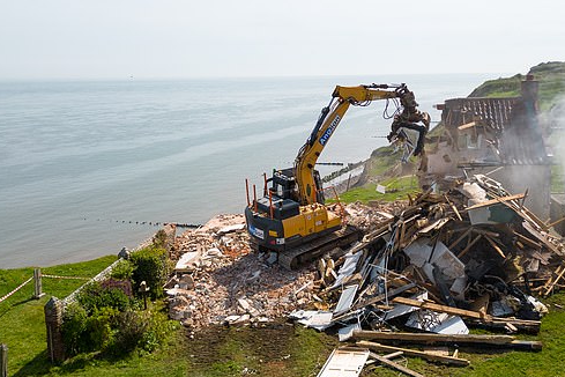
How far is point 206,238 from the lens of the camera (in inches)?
893

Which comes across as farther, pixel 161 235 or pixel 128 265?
pixel 161 235

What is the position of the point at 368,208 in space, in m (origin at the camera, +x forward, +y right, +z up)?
(26.10, 4.32, -1.02)

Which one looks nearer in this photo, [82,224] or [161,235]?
[161,235]

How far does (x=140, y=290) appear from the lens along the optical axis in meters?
17.2

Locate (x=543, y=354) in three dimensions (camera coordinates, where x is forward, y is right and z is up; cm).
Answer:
(1303, 657, -417)

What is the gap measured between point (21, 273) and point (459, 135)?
824 inches

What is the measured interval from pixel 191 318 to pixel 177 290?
1.97 m

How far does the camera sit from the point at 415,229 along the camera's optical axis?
57.6ft

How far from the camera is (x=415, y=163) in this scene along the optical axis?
37022mm

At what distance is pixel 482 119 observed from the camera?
26.5 m

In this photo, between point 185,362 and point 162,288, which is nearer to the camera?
point 185,362

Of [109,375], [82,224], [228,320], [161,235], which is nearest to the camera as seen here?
[109,375]

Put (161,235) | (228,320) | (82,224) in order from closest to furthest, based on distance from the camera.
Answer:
(228,320) → (161,235) → (82,224)

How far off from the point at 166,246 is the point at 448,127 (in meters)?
15.2

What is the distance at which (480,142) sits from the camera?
25.9 m

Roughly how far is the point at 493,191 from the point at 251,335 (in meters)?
10.7

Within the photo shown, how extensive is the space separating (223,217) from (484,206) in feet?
45.4

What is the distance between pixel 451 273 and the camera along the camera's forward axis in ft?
53.5

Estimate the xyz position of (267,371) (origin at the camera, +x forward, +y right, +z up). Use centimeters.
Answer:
(1302, -38, -462)

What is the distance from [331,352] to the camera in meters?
13.8

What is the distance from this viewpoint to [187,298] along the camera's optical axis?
56.2 ft

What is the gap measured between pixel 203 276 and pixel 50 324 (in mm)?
6302
